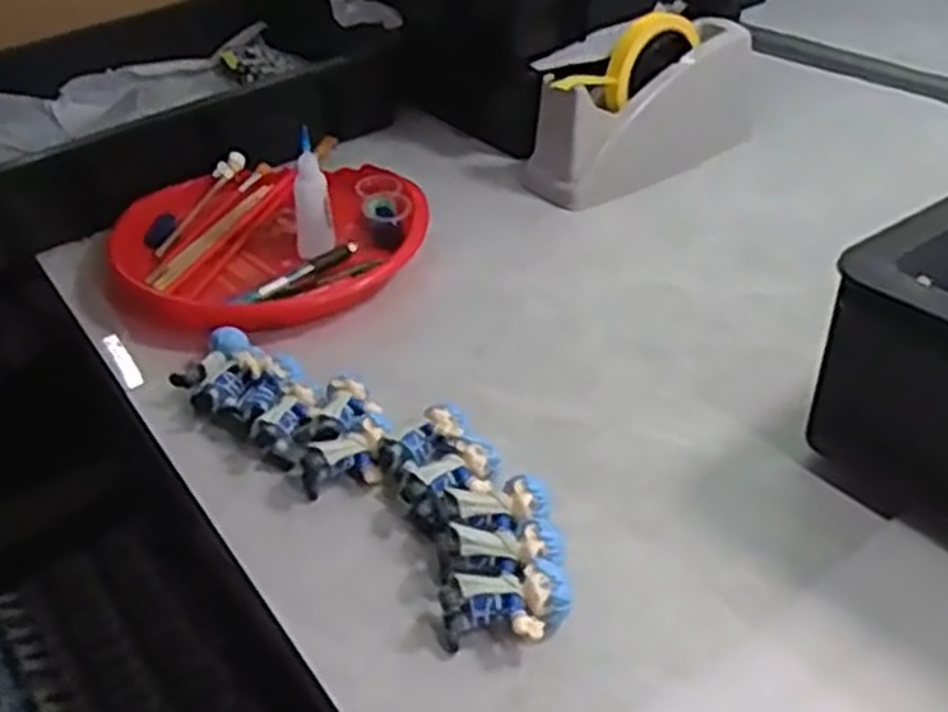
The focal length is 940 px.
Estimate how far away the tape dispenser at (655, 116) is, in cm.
80.5
